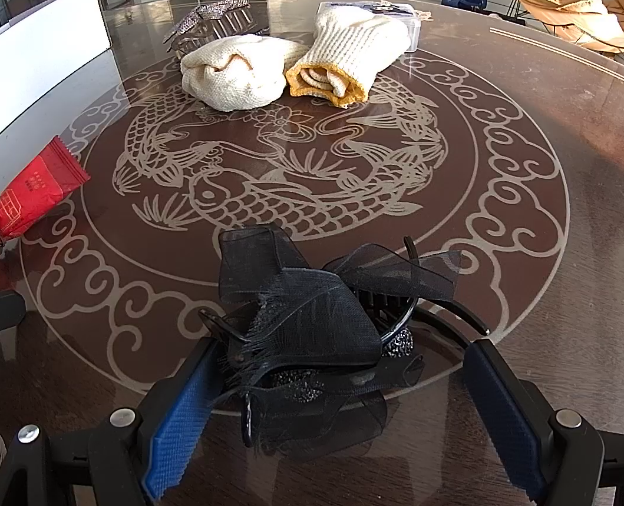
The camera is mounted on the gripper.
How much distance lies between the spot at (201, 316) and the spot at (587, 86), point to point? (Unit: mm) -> About 375 millimetres
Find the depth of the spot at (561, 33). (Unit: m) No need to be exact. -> About 1.12 metres
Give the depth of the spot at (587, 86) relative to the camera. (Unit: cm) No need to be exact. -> About 25 centimetres
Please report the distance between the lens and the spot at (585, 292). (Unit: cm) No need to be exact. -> About 13 centimetres
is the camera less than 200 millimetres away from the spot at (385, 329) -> Yes
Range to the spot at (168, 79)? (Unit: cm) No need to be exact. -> About 27 centimetres
